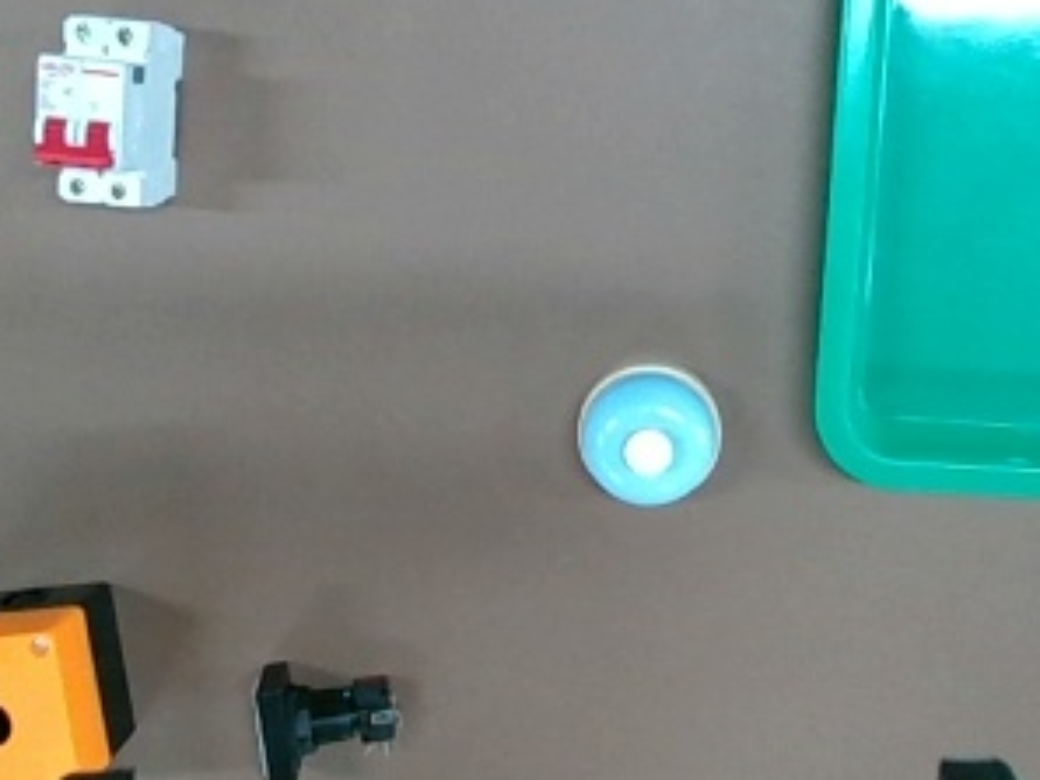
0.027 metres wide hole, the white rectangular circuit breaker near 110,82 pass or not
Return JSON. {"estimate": false}
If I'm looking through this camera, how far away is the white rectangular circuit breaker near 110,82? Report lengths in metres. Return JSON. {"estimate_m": 0.544}
